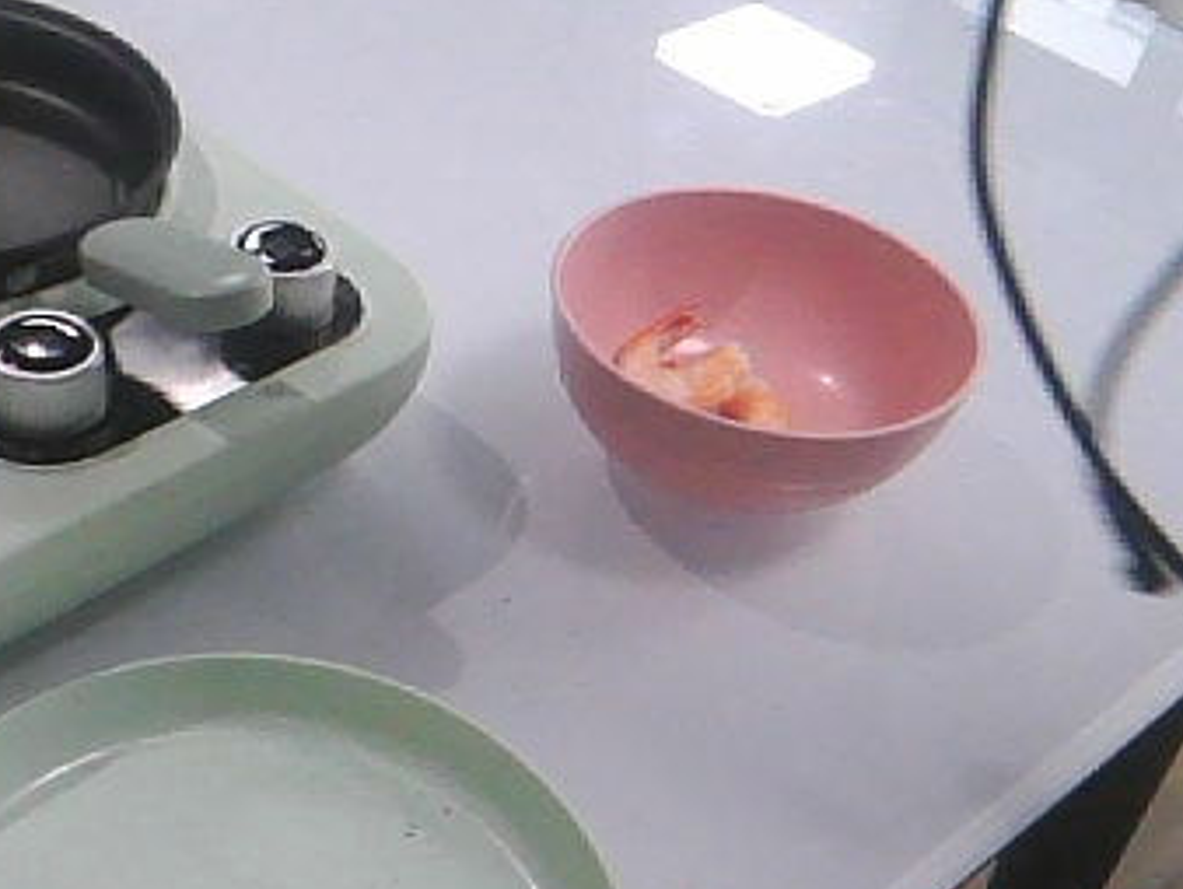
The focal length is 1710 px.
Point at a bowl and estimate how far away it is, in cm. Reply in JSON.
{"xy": [845, 316], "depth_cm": 58.1}
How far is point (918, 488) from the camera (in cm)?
57.3
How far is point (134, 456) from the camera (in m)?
0.46
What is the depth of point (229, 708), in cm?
46.4
